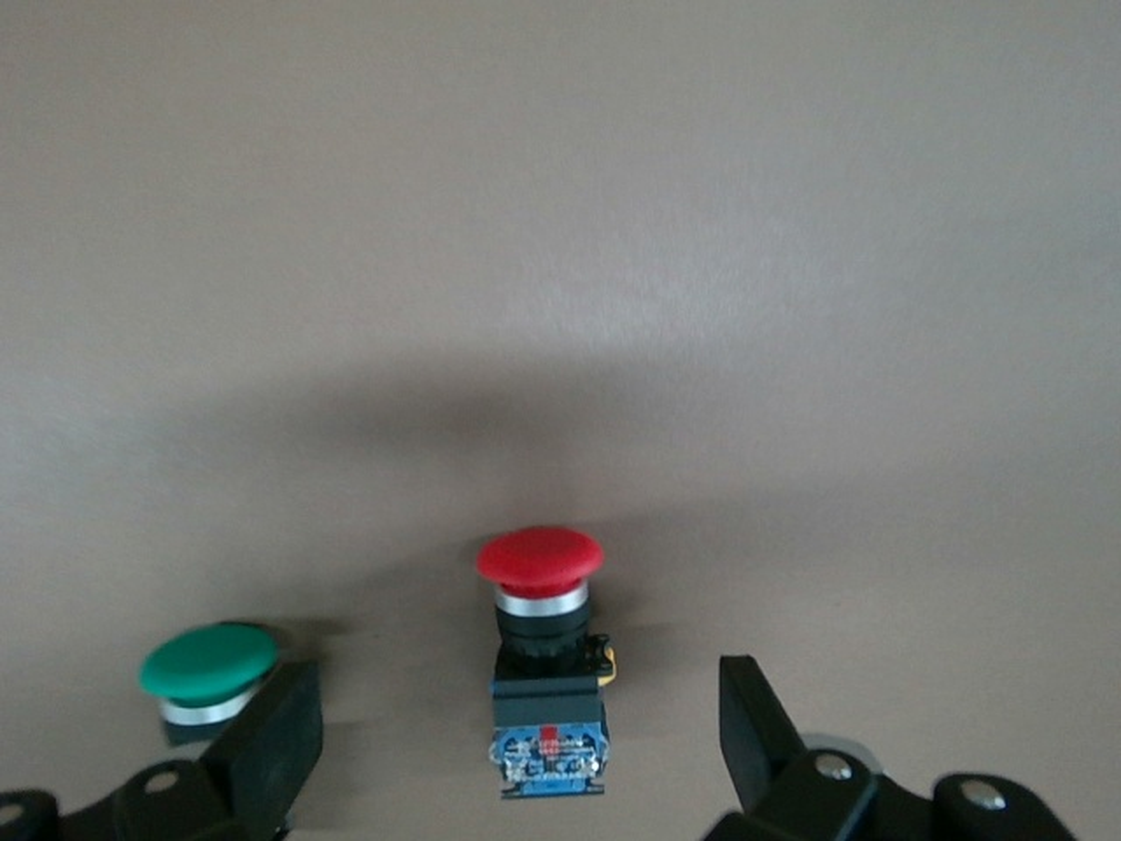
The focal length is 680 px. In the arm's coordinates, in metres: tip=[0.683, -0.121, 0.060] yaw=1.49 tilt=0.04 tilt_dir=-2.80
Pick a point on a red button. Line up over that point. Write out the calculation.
Red button: at (540, 666)
Spot straight below the gripper: (530, 610)
Offset right in the picture ≈ 0.003 m
Offset up in the picture ≈ -0.020 m
Picture right, in the arm's axes = (cos(yaw), sin(yaw)) = (cos(1.49), sin(1.49)) = (0.081, 0.997)
Picture up, in the arm's axes = (-sin(yaw), cos(yaw)) = (-0.997, 0.081)
Move = offset right × picture right + offset up × picture up = 0.003 × (0.081, 0.997) + (-0.020) × (-0.997, 0.081) = (0.020, 0.001) m
New position = tip + move = (0.683, -0.121) + (0.020, 0.001) = (0.703, -0.120) m
Distance to move = √(0.020² + 0.001²) = 0.02002 m
Lined up before the move (within 0.02 m)? 0.02002 ≥ 0.02, so no
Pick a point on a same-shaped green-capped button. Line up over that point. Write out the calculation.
Same-shaped green-capped button: at (207, 677)
Spot straight below the gripper: (530, 610)
Offset right in the picture ≈ -0.101 m
Offset up in the picture ≈ -0.021 m
Picture right, in the arm's axes = (cos(yaw), sin(yaw)) = (cos(1.49), sin(1.49)) = (0.081, 0.997)
Picture up, in the arm's axes = (-sin(yaw), cos(yaw)) = (-0.997, 0.081)
Move = offset right × picture right + offset up × picture up = -0.101 × (0.081, 0.997) + (-0.021) × (-0.997, 0.081) = (0.013, -0.102) m
New position = tip + move = (0.683, -0.121) + (0.013, -0.102) = (0.696, -0.223) m
Distance to move = √(0.013² + (-0.102)²) = 0.103 m
Lined up before the move (within 0.02 m)? 0.103 ≥ 0.02, so no
